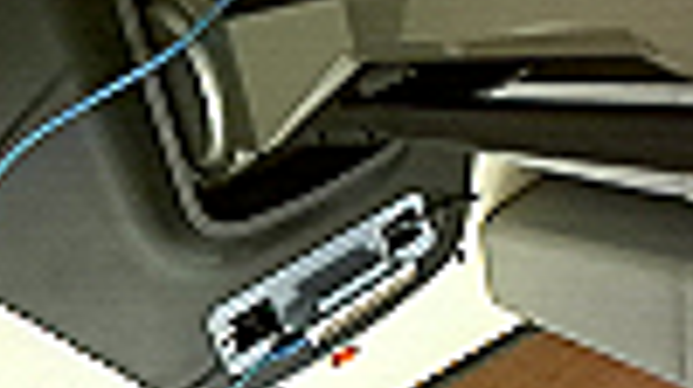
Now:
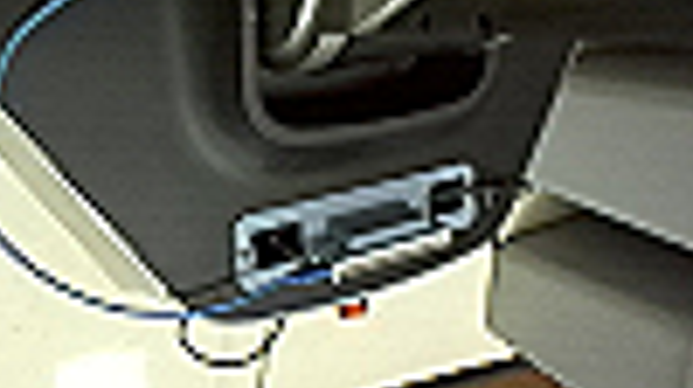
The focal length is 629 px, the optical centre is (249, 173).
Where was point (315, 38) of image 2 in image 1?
[231, 153]
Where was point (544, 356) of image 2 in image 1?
[549, 317]
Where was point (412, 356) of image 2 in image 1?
[426, 350]
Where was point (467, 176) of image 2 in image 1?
[417, 205]
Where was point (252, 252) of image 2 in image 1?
[231, 339]
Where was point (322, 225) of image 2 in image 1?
[291, 292]
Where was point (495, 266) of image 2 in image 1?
[484, 246]
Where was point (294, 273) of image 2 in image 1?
[274, 348]
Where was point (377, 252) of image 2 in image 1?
[346, 307]
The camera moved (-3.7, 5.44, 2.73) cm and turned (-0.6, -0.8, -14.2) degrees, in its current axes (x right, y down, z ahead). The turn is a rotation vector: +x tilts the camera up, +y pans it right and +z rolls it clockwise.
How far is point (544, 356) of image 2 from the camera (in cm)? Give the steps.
Same point in image 1: (549, 317)
Lens distortion: small
Corrected for the turn = (549, 317) rotated by (0.6, 0.8, 14.2) degrees = (515, 381)
Parallax in x = 515 - 544 = -29 px
Pixels from centre = 515 - 249 = 266 px
Depth = (focal length · move right - pixels from centre · move ahead) / parallax = (629 · (-3.7) - 266 · 2.73) / (-29) = (-2327.3 - 726.18) / (-29) = -3053.48 / (-29) = 105.3 cm
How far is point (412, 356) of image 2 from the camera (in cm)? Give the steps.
Same point in image 1: (426, 350)
Lens distortion: small
Corrected for the turn = (426, 350) rotated by (0.6, 0.8, 14.2) degrees = (387, 383)
Parallax in y = 383 - 356 = 27 px
Pixels from centre = 383 - 173 = 210 px
Depth = (focal length · move down - pixels from centre · move ahead) / parallax = (629 · 5.44 - 210 · 2.73) / 27 = (3421.76 - 573.3) / 27 = 2848.46 / 27 = 105.5 cm
